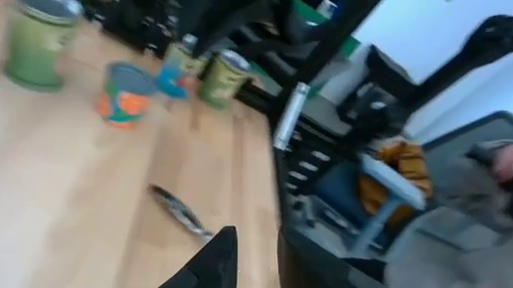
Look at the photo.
How far ahead of the fingertips is the can at (42,19), measured along the gripper's pointing direction in centimeters? A rough figure will do. Digits only.
26
In the gripper's own coordinates, how far up or down is the can at (42,19) from its approach axis in centimeters? A rough figure will do. Digits only. Use signs: + is down.
-10
Which side of the fingers is the can at (42,19) on, and how far over in centimeters? A rough figure will do. Digits only. Count right as positive.
-20
